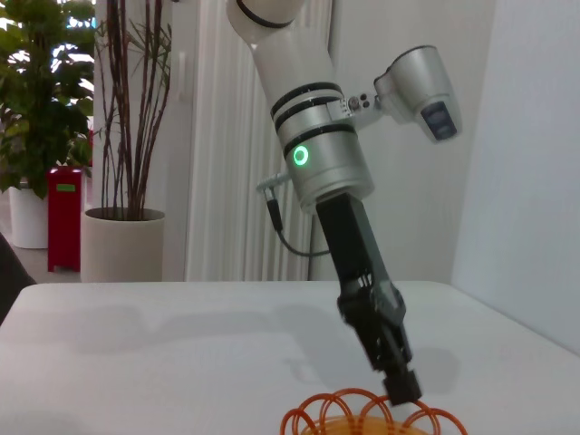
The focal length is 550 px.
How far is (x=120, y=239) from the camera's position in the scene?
2.035 metres

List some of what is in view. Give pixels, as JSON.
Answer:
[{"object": "basket", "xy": [362, 421]}]

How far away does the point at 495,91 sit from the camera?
31.11 inches

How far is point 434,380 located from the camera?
510 millimetres

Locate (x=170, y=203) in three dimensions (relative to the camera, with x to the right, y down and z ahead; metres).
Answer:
(-0.433, -0.052, 1.903)

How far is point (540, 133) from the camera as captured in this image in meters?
0.692

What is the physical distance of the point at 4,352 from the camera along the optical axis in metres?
0.496

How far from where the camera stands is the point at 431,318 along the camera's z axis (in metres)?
0.677

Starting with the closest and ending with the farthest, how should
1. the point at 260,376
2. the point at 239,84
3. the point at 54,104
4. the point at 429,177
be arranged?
the point at 260,376, the point at 429,177, the point at 239,84, the point at 54,104

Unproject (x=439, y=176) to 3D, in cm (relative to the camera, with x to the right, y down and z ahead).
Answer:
(30.5, -8.9, 116.3)

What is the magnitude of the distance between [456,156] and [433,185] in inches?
3.86

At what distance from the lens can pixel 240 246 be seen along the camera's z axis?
6.074 ft

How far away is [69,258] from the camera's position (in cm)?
321.2

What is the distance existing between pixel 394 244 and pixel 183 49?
955mm

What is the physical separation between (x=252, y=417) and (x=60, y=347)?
0.212 m

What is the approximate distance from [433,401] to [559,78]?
43.1 centimetres

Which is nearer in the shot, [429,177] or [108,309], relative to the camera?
[108,309]

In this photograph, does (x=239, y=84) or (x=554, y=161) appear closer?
(x=554, y=161)
